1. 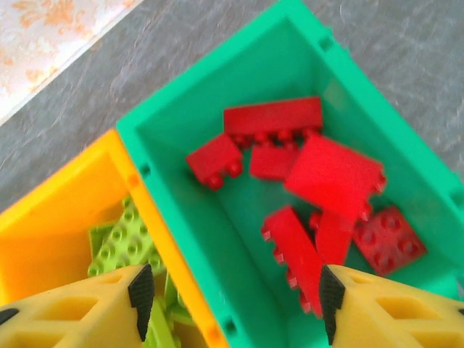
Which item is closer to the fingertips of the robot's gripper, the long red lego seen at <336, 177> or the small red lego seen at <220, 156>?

the long red lego

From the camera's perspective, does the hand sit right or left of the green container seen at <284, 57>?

left

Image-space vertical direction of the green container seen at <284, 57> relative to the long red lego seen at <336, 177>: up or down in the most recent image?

up

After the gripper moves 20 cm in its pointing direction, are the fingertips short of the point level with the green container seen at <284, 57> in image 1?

no

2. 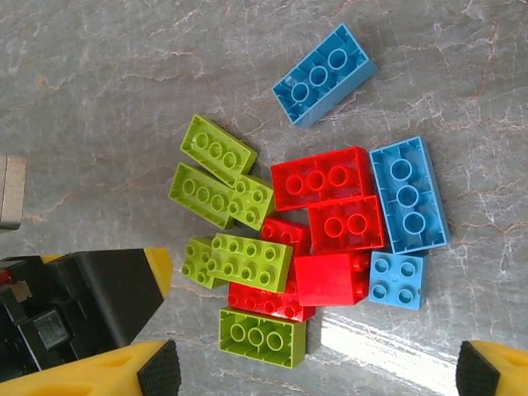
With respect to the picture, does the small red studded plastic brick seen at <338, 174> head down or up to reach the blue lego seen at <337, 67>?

up

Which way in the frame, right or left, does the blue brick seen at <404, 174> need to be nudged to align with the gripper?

left

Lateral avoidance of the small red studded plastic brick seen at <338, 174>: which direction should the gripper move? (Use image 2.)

left

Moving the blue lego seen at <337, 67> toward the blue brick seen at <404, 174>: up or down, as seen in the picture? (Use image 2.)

down

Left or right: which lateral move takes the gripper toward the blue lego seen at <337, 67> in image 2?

right

